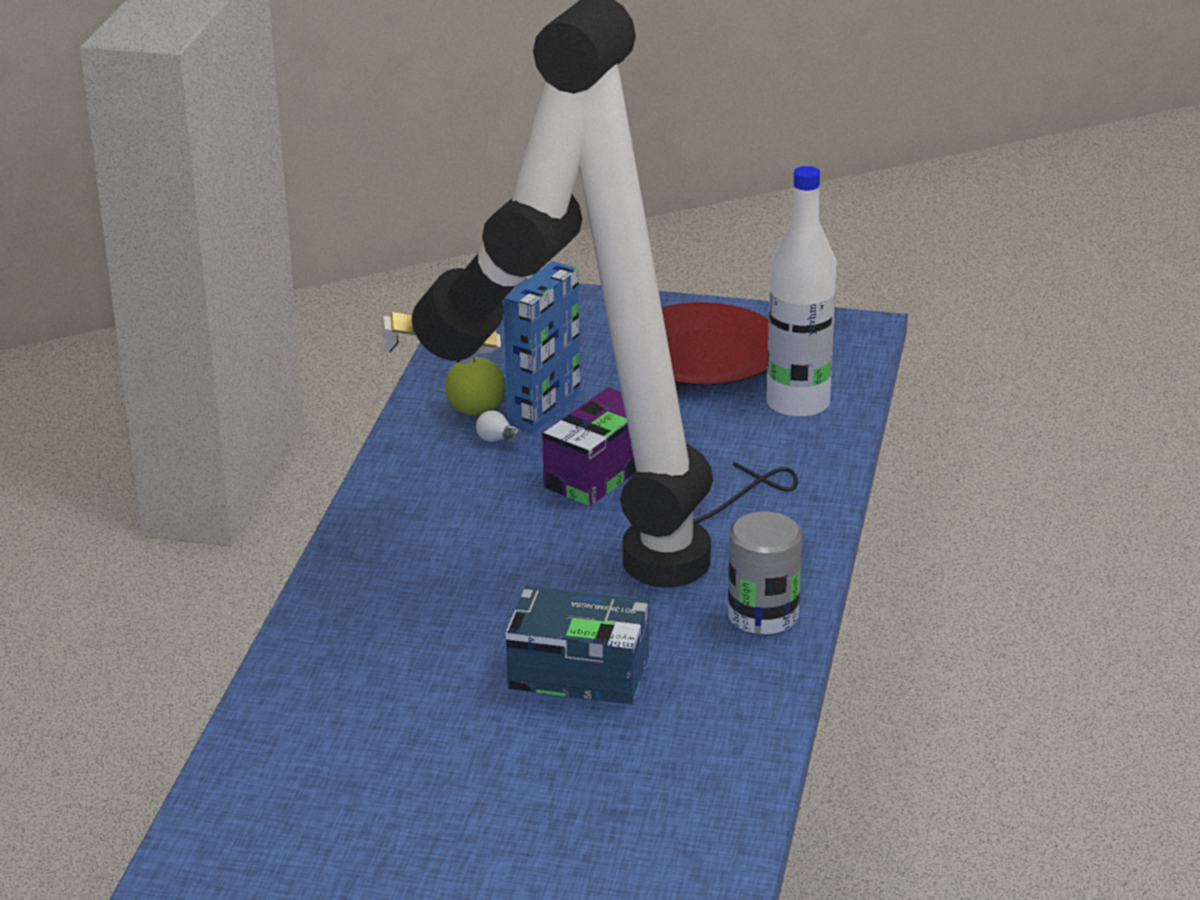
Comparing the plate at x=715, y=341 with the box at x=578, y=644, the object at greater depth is the plate.
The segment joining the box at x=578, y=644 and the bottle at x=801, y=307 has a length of 60 cm.
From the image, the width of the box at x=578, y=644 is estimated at 15 cm.
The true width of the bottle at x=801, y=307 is 7 cm.
